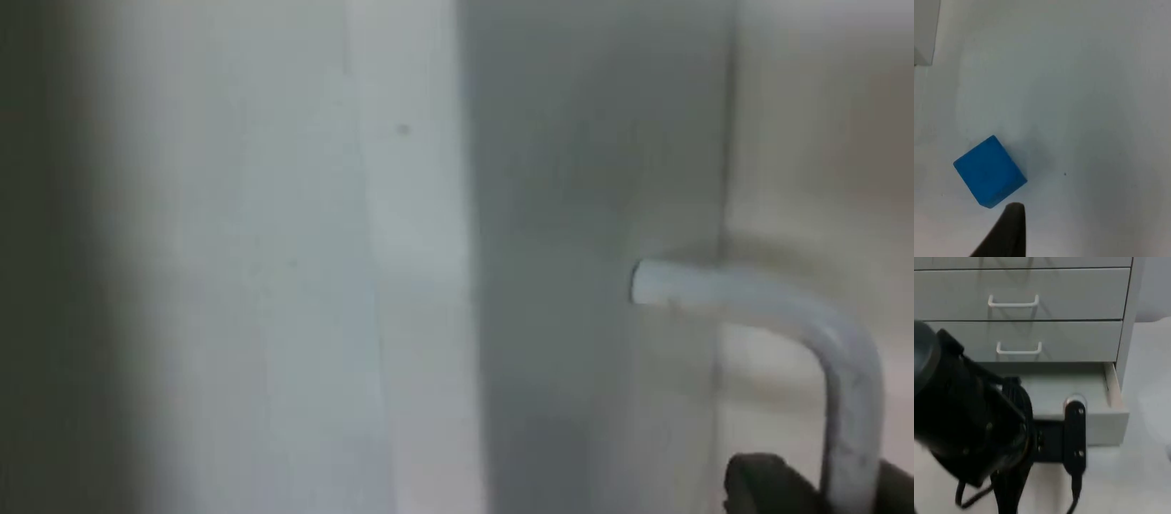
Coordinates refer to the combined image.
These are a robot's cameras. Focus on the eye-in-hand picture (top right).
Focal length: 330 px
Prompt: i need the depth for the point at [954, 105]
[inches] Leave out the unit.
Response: 15.2

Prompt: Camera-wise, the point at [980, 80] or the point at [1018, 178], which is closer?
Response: point at [1018, 178]

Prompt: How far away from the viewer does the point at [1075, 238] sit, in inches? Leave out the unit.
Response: 13.0

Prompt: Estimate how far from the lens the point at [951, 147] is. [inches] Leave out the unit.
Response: 14.5

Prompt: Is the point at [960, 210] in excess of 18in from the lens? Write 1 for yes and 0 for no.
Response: 0

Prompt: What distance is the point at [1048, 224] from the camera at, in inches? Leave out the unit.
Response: 13.2

